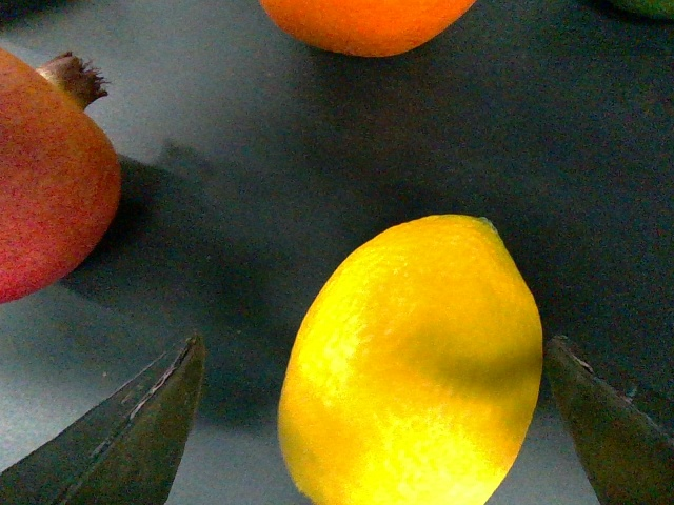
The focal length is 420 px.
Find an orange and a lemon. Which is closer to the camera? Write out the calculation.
Orange: pixel (362, 20), depth ~ 11.0 cm
Lemon: pixel (410, 363), depth ~ 8.0 cm
Compare the depths: 8.0 < 11.0
Answer: lemon
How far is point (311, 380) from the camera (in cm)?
8.5
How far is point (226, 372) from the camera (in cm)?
12.8
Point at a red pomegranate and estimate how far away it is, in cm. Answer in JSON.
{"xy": [47, 180], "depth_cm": 9.4}
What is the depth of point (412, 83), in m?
0.148
